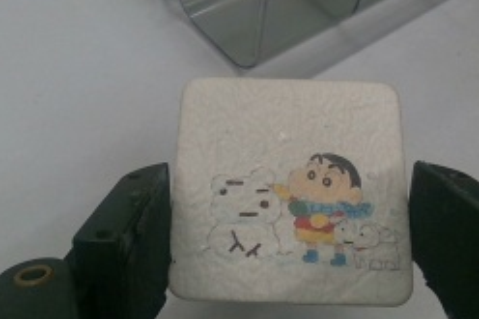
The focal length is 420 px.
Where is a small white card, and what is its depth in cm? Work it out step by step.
Position in the image: (290, 231)
Edge pixels: (174, 188), (406, 194)
Size in pixels = √((406 − 174)² + (194 − 188)²) = 232 px
Physical size ≈ 5.1 cm
Depth = focal length × physical size ÷ size in pixels = 420 × 5.1 ÷ 232 = 9.2 cm
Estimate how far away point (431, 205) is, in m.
0.085
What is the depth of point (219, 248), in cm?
8.9
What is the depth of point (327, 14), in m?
0.185
